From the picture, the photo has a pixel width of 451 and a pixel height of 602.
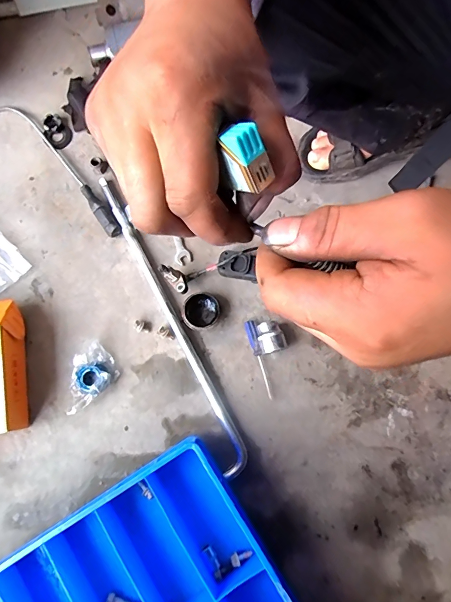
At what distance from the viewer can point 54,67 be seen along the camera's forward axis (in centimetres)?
67.8

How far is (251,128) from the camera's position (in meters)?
0.15

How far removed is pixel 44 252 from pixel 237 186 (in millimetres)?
520

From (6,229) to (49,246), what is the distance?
77 mm

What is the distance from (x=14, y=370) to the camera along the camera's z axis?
0.54 metres

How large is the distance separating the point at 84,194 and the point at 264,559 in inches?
22.66

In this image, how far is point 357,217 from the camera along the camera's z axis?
0.16 m

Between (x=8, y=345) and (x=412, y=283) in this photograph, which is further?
(x=8, y=345)

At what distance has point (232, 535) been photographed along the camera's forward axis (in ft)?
1.65

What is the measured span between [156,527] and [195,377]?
205 mm

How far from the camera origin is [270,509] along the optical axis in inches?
20.81

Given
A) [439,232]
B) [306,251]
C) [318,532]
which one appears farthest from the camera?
[318,532]

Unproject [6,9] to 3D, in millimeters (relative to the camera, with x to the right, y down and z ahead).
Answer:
(-391, -520, 683)

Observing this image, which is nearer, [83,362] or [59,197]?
[83,362]

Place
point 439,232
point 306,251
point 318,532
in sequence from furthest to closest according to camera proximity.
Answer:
point 318,532, point 306,251, point 439,232

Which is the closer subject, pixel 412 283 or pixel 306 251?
pixel 412 283

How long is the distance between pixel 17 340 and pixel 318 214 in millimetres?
516

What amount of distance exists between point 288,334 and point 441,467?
0.29 m

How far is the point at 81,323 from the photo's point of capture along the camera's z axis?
57.7 cm

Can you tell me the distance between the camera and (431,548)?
0.53 m

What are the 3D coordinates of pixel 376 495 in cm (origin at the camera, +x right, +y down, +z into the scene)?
(21.4, 27.5, 54.1)

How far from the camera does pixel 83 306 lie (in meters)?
0.59

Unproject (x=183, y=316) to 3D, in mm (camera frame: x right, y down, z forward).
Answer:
(-64, 23, 575)
